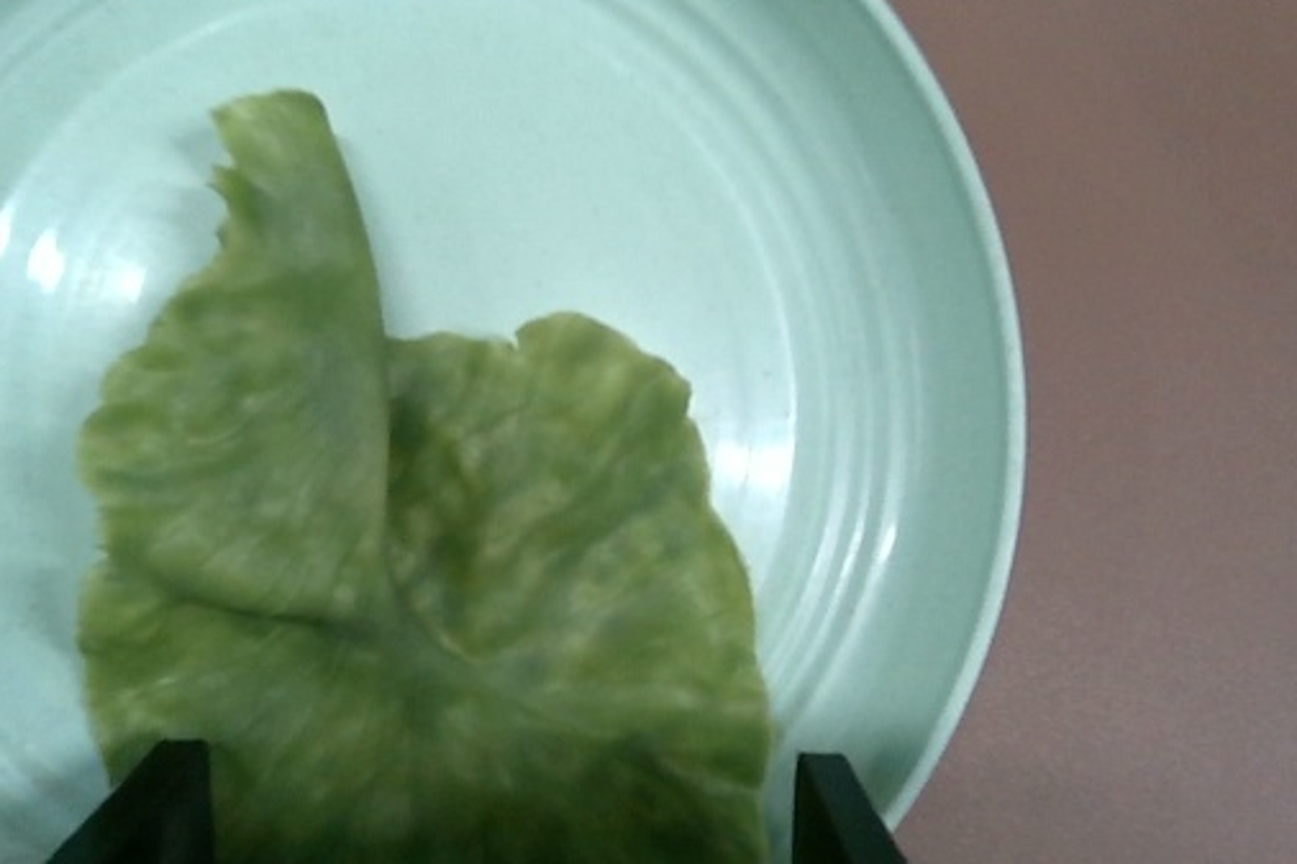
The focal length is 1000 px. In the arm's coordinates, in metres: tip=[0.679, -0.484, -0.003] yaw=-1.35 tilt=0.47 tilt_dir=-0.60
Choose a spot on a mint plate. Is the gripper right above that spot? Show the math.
Mint plate: at (867, 132)
Going straight down, the gripper lands at: (504, 799)
Offset right in the image ≈ 0.069 m
Offset up in the image ≈ 0.123 m
Image right, in the arm's axes = (cos(yaw), sin(yaw)) = (cos(-1.35), sin(-1.35)) = (0.219, -0.976)
Image up, in the arm's axes = (-sin(yaw), cos(yaw)) = (0.976, 0.219)
Move = offset right × image right + offset up × image up = 0.069 × (0.219, -0.976) + 0.123 × (0.976, 0.219) = (0.135, -0.040) m
New position = tip + move = (0.679, -0.484) + (0.135, -0.040) = (0.814, -0.524) m
Length of the move = √(0.135² + (-0.040)²) = 0.141 m
Lined up (within 0.02 m)? 0.141 ≥ 0.02, so no
